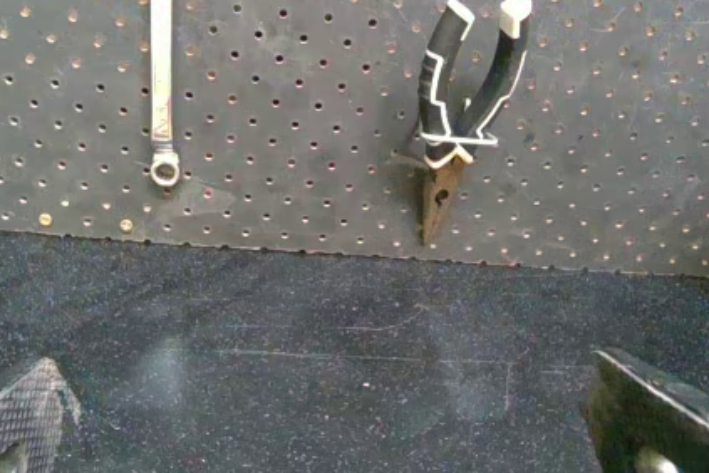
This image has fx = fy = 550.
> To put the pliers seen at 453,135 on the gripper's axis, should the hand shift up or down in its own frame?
Down
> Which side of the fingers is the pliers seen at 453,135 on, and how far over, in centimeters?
Right by 6.8 cm
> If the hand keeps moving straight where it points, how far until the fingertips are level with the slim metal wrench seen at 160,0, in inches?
9.2 in
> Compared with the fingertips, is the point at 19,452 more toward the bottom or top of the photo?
Bottom
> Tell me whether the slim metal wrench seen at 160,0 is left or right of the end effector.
Left
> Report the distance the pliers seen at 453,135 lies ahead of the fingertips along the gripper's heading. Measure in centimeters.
22.8 cm
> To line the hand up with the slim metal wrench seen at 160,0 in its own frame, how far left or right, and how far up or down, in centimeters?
Left by 9.7 cm / up by 3.3 cm
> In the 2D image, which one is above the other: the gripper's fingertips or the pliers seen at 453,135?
The pliers seen at 453,135
